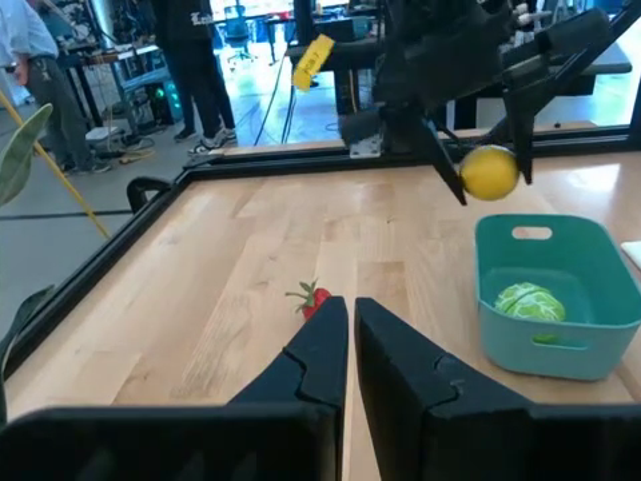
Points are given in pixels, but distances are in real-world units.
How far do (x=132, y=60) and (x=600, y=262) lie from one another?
173.71 inches

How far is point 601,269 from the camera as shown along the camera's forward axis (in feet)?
1.16

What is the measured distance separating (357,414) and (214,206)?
42.6cm

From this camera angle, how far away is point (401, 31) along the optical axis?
0.29 meters

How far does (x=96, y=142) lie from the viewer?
3.61 meters

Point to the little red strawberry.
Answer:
(313,299)

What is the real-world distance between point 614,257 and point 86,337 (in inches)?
18.21

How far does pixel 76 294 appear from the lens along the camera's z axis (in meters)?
0.46

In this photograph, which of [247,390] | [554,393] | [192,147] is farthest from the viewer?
[192,147]

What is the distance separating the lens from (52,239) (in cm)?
251.7

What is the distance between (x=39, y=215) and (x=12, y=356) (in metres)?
2.97

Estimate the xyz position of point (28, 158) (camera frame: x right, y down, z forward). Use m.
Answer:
(-0.094, -0.026, 0.136)

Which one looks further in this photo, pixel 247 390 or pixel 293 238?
pixel 293 238

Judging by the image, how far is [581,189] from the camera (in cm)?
56.1

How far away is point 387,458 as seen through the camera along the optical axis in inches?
3.09

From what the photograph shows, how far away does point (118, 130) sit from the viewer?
372.0 cm

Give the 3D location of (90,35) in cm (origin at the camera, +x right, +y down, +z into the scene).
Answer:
(-193.5, -171.8, 357.7)
